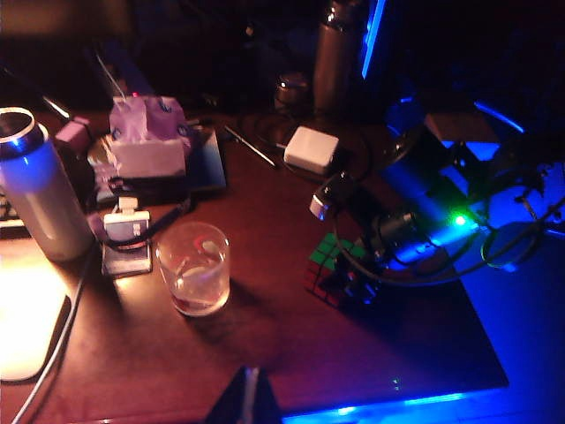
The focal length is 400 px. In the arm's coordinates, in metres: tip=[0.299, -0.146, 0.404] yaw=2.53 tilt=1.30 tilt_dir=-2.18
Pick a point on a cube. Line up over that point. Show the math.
Cube: pixel (326, 269)
Where the gripper would land: below the image
Gap right in the image ≈ 0.053 m
Gap up in the image ≈ 0.255 m
Image right, in the arm's axes = (cos(yaw), sin(yaw)) = (cos(2.53), sin(2.53)) = (-0.819, 0.574)
Image up, in the arm's axes = (-sin(yaw), cos(yaw)) = (-0.574, -0.819)
Move = gap right × image right + gap up × image up = 0.053 × (-0.819, 0.574) + 0.255 × (-0.574, -0.819) = (-0.190, -0.178) m
Target = tip + move = (0.299, -0.146) + (-0.190, -0.178) = (0.109, -0.324) m
Distance to move = √((-0.190)² + (-0.178)²) = 0.260 m
Lined up to begin with (within 0.02 m)? 0.260 ≥ 0.02, so no
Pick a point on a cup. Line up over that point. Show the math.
Cup: pixel (192, 278)
Where the gripper would land: below the image
Gap right in the image ≈ -0.097 m
Gap up in the image ≈ 0.222 m
Image right, in the arm's axes = (cos(yaw), sin(yaw)) = (cos(2.53), sin(2.53)) = (-0.819, 0.574)
Image up, in the arm's axes = (-sin(yaw), cos(yaw)) = (-0.574, -0.819)
Move = gap right × image right + gap up × image up = -0.097 × (-0.819, 0.574) + 0.222 × (-0.574, -0.819) = (-0.048, -0.237) m
Target = tip + move = (0.299, -0.146) + (-0.048, -0.237) = (0.251, -0.383) m
Distance to move = √((-0.048)² + (-0.237)²) = 0.242 m
Lined up to begin with (within 0.02 m)? 0.242 ≥ 0.02, so no
